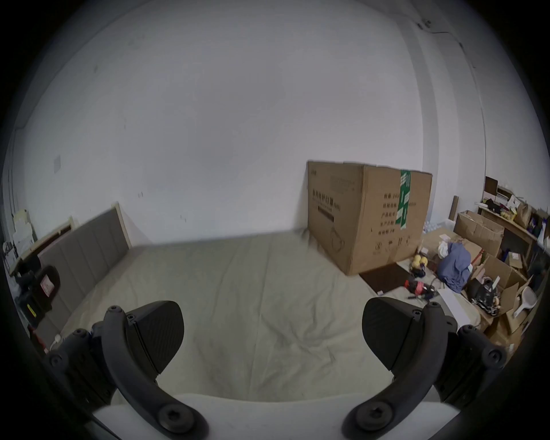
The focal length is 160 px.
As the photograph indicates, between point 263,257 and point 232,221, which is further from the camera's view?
point 232,221

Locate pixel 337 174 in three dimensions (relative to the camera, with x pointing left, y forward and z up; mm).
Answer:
(-296, 711, 219)

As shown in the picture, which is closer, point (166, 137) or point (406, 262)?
point (406, 262)

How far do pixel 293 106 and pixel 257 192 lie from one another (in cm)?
65.3

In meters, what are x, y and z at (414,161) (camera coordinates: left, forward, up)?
(-1.460, 1.226, 0.615)

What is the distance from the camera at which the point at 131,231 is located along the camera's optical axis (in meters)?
0.99

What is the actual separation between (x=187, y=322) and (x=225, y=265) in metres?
0.38

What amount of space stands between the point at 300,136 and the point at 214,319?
1.13m

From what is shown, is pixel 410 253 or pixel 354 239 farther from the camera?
pixel 410 253

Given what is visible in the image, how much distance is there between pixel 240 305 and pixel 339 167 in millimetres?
725

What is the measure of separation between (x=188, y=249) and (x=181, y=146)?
2.258 feet

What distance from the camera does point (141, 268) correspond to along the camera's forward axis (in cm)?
75.0

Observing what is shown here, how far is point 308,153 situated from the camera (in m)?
1.06

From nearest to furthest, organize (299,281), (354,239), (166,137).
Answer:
(354,239) < (299,281) < (166,137)

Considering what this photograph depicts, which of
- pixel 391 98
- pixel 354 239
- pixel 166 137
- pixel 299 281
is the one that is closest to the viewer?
pixel 354 239

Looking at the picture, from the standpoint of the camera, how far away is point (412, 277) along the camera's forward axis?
1.924ft

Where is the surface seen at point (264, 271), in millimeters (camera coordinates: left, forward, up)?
(51, 765, -247)

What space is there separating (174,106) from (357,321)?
1.50 metres

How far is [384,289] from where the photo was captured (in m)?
0.57

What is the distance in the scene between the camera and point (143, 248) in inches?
38.72

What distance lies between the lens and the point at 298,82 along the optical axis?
2.807 feet

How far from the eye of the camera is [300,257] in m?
0.87

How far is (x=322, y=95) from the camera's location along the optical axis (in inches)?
35.88
